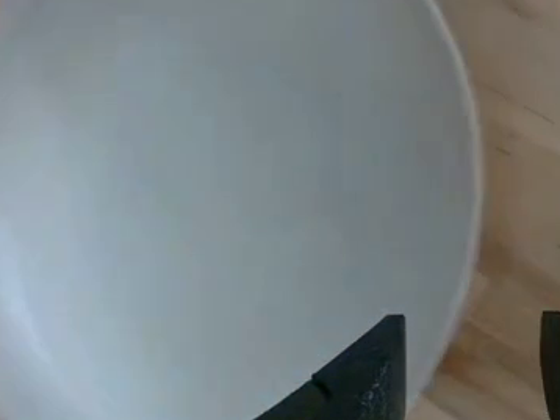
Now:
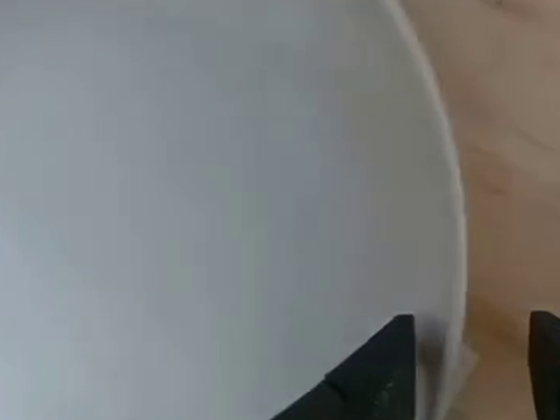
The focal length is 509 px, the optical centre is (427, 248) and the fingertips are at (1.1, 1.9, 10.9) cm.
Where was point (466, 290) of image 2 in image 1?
[482, 231]
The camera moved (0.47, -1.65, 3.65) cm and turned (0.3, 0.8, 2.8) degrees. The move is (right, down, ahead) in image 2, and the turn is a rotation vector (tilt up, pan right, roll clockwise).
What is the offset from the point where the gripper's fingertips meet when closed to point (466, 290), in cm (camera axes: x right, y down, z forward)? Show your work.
Same point in image 1: (482, 231)
Lens distortion: small
Corrected for the turn = (482, 231) rotated by (-0.3, -0.8, -2.8) degrees = (474, 231)
Shift in y = 231 - 290 = -59 px
Pixels from centre = 231 - 248 = -17 px
Depth = (focal length * move down - pixels from centre * move ahead) / shift = (509 * (-1.65) - (-17) * 3.65) / (-59) = (-839.85 - (-62.05)) / (-59) = -777.8 / (-59) = 13.2 cm
Right of the camera = (x - centre x) * depth / focal length = (466 - 427) * 13.2 / 509 = 1.0 cm
Down from the camera = (y - centre y) * depth / focal length = (290 - 248) * 13.2 / 509 = 1.1 cm
From the fingertips = (right, down, depth) - fingertips = (1.0, 1.1, 13.2) - (1.1, 1.9, 10.9) = (-0.1, -0.8, 2.3) cm
Would closing now pinch that exact spot? no
